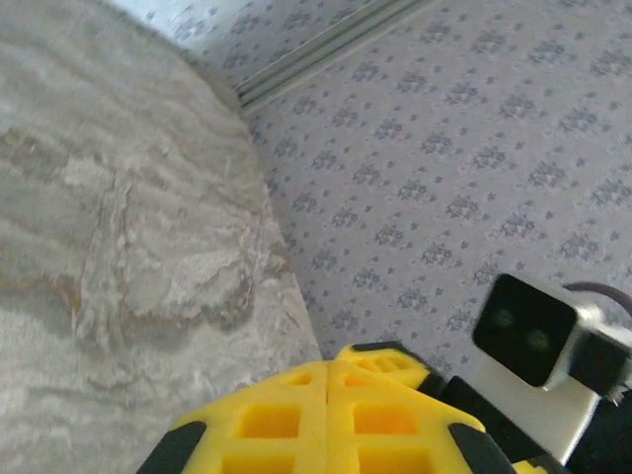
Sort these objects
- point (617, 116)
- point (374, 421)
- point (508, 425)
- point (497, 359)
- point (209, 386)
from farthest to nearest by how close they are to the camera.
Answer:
point (617, 116) → point (209, 386) → point (497, 359) → point (508, 425) → point (374, 421)

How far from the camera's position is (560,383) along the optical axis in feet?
0.488

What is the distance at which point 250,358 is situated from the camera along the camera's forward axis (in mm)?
489

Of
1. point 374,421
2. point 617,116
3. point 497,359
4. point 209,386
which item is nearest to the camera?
point 374,421

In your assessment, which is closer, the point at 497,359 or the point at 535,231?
the point at 497,359

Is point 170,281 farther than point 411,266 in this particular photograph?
No

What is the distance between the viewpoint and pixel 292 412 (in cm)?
7.0

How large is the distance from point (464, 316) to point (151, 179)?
49.7 centimetres

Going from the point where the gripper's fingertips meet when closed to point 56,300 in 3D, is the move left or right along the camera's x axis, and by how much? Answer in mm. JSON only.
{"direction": "left", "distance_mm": 207}

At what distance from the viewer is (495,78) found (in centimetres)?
59.4

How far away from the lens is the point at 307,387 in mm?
76

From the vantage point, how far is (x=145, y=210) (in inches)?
16.69

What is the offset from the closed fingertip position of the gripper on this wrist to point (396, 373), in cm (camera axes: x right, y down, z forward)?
(3.3, 2.4, 7.2)

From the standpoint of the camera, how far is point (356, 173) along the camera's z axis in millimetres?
674

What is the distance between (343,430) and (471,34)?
0.694m

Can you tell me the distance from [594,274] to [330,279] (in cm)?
39.9

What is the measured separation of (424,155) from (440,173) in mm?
40

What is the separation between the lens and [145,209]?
0.424 meters

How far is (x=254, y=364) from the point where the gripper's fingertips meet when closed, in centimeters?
42.7

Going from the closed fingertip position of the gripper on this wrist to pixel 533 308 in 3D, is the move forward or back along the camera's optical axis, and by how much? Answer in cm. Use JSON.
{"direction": "forward", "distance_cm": 5.3}

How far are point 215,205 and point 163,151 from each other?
101 millimetres

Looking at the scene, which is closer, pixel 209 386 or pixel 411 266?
pixel 209 386

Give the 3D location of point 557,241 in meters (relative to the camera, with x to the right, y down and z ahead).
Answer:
(0.357, 0.006, 0.564)

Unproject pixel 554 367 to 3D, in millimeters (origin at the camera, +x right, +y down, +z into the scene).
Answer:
(88, 48, 141)

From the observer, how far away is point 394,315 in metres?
0.652

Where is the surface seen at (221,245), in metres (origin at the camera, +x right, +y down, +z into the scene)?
(-0.124, 0.011, 0.522)
